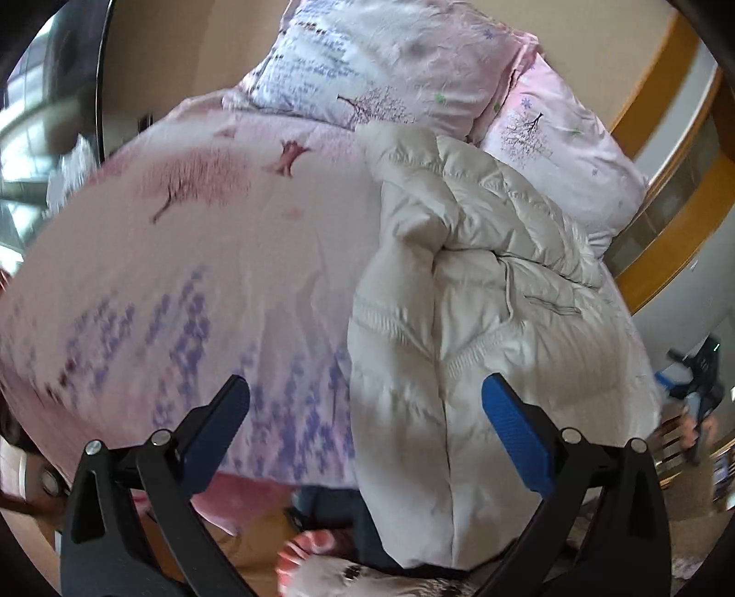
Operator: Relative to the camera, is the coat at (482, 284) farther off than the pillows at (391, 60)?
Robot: no
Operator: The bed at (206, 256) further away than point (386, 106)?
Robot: no
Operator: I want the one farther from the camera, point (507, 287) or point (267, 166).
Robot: point (267, 166)
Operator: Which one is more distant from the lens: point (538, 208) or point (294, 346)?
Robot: point (538, 208)
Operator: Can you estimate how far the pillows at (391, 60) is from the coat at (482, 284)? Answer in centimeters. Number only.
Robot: 41.1
